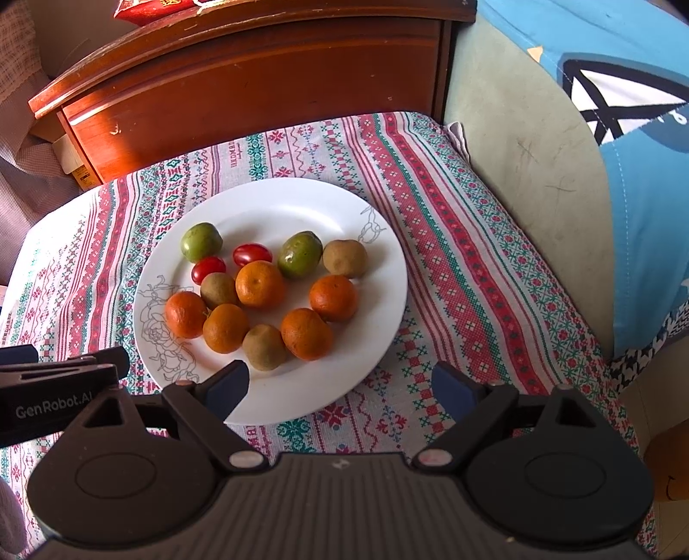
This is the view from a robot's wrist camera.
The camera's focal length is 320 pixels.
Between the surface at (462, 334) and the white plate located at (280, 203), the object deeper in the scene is the white plate located at (280, 203).
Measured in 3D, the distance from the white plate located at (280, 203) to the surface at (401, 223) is 0.103 meters.
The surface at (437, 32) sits 0.243 meters from the camera.
